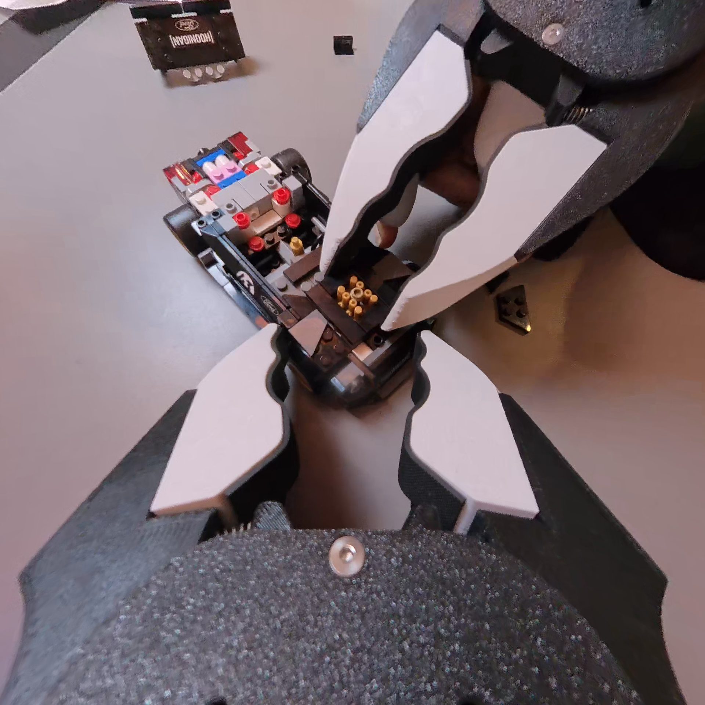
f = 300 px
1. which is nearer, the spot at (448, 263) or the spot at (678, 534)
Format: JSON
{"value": "spot at (448, 263)"}
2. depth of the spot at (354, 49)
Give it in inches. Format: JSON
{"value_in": 9.9}
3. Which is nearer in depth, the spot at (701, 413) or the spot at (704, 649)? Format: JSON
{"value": "spot at (704, 649)"}
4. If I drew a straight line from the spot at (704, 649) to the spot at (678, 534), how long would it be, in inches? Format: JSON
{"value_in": 1.7}
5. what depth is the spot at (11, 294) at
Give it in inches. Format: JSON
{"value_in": 6.0}
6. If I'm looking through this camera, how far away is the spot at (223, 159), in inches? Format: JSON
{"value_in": 6.1}
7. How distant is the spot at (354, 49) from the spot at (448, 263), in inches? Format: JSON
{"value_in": 10.5}
